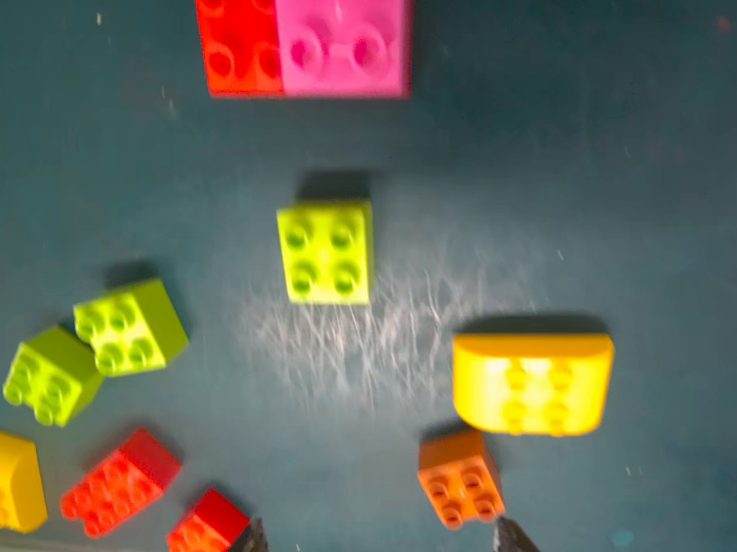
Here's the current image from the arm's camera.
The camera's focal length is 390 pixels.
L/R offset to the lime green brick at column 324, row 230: Left by 0.6 in.
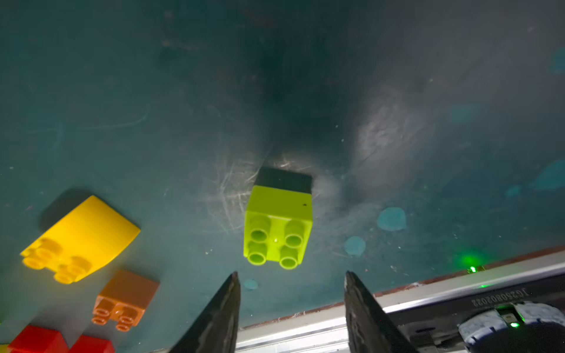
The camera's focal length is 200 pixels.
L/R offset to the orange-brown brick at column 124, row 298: Left by 4.7 in.
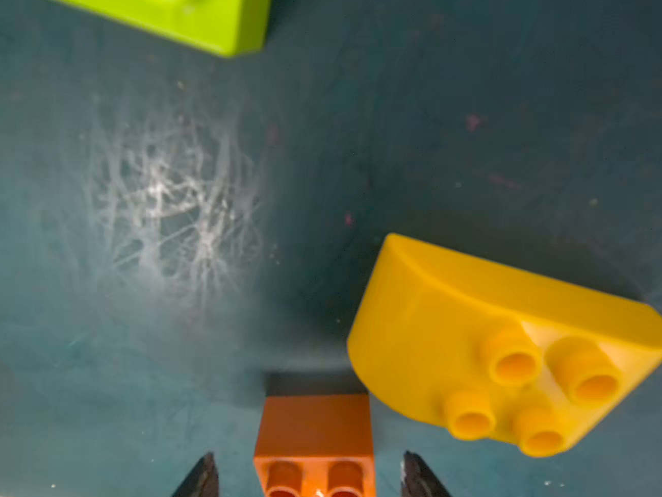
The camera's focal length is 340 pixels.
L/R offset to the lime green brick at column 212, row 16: Left by 0.5 in.
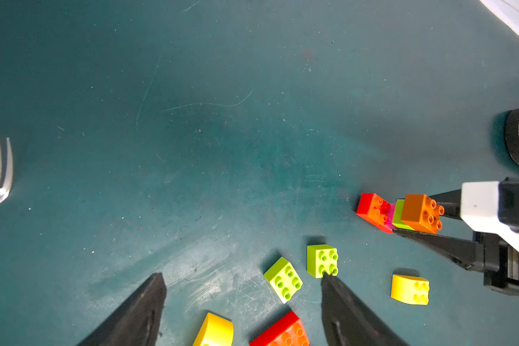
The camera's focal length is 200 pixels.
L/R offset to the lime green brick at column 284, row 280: Right by 1.8 in.
